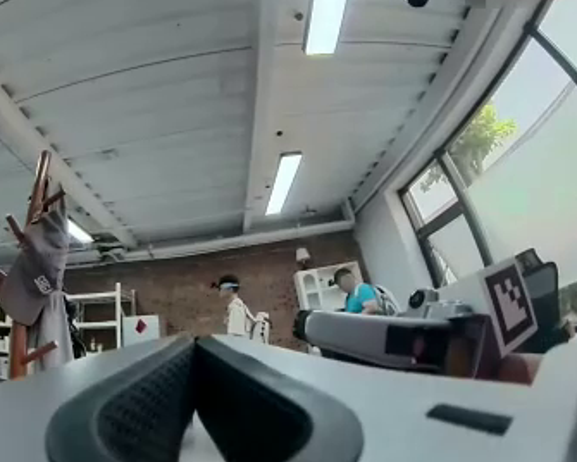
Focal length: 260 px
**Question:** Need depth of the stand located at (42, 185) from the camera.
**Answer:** 18.8 in.

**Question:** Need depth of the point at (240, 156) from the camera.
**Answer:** 105.6 in.

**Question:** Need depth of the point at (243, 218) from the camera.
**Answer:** 156.7 in.

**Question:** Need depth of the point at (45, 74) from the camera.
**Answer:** 41.4 in.

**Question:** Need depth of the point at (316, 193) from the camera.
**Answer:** 160.5 in.

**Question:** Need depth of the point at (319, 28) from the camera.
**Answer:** 49.1 in.

